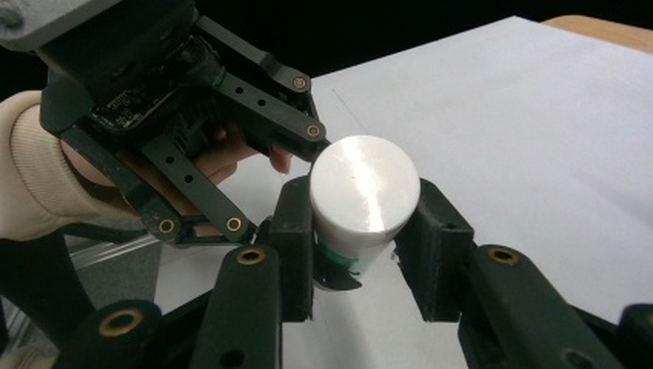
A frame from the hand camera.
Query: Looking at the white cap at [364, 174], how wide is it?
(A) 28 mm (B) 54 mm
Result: A
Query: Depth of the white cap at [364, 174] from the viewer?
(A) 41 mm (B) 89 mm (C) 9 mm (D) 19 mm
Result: B
